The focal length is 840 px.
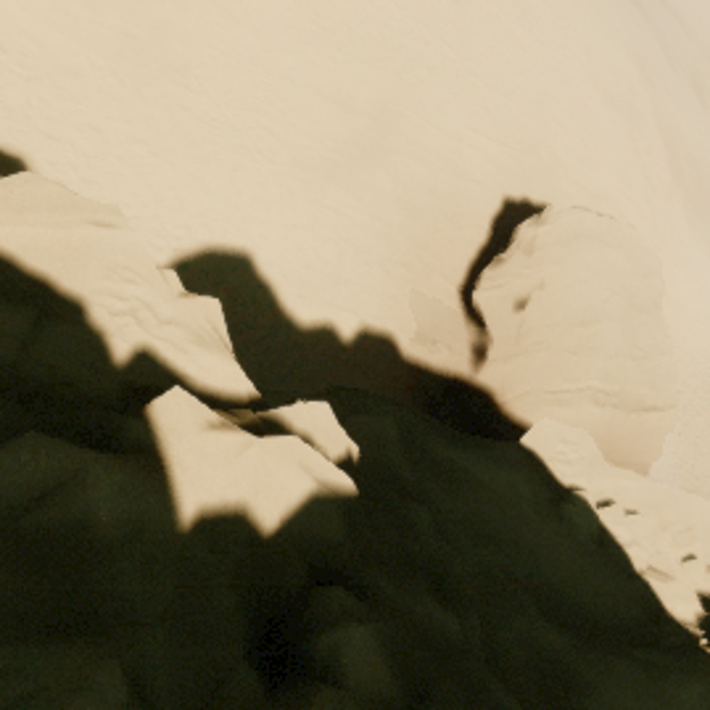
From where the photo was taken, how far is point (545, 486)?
58.5 ft

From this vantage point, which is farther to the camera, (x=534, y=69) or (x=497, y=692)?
(x=534, y=69)

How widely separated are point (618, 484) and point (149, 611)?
586 inches

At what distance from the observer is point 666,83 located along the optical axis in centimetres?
5421

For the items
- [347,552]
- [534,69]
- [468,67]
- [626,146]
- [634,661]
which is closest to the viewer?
[347,552]

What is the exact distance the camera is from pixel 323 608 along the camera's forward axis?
25.1 ft

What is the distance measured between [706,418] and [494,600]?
30.3 meters

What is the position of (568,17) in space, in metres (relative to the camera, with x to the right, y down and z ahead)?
(11.38, -17.90, 41.48)

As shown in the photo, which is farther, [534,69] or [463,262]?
[534,69]

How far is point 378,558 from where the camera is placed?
29.3 feet

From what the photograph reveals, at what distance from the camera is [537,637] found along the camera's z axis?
44.6 ft

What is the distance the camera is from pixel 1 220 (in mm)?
8682

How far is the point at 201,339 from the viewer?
8875 millimetres

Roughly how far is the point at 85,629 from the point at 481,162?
2890 centimetres

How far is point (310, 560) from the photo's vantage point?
788 centimetres

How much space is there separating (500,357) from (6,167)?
15.9 metres

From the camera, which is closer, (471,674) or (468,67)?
(471,674)

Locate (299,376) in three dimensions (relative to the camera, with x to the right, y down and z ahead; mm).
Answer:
(-1465, 414, 25132)

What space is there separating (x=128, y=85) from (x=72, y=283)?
17.3m

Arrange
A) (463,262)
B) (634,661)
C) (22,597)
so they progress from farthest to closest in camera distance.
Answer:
1. (463,262)
2. (634,661)
3. (22,597)

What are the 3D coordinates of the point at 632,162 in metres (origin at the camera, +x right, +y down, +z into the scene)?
(14.67, -10.16, 42.17)

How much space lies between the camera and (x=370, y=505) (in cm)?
1055

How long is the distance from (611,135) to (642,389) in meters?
16.8
